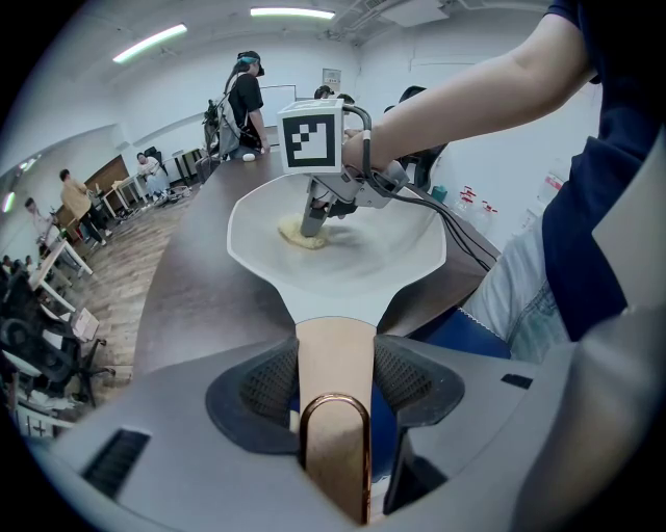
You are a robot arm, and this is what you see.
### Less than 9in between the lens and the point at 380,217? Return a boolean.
false

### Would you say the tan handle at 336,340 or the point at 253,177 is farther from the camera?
the point at 253,177

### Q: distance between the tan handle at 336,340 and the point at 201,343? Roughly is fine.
22cm

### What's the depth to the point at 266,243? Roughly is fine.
24cm

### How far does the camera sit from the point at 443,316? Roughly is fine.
24cm

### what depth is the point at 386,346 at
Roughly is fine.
8cm

